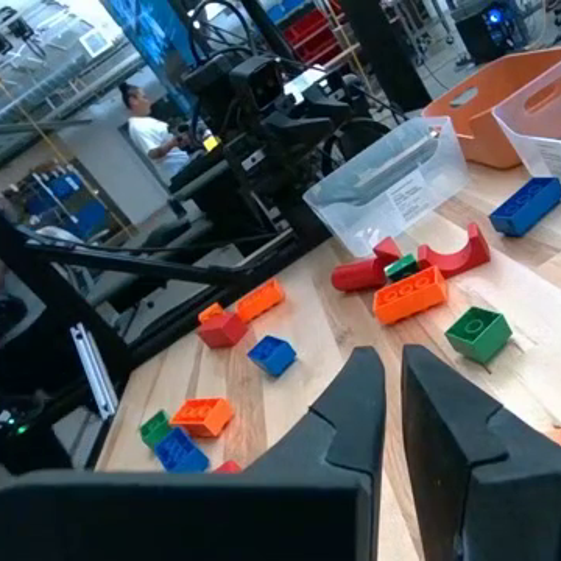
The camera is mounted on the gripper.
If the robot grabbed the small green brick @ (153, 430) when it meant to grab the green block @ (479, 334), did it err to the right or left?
Left
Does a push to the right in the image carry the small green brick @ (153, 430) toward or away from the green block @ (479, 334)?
Toward
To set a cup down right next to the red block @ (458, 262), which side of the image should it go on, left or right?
Right
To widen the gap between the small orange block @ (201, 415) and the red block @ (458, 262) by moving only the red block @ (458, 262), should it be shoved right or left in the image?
Right
